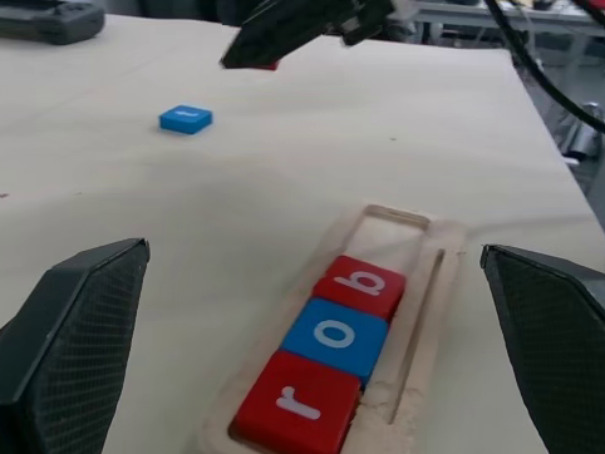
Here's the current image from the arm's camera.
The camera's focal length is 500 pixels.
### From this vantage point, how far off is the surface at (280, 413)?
15 cm

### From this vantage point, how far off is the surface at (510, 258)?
10 cm

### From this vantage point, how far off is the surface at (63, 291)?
7 cm

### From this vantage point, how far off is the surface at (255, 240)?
27 cm

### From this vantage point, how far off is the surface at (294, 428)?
15 cm

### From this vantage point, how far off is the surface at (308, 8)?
24 cm

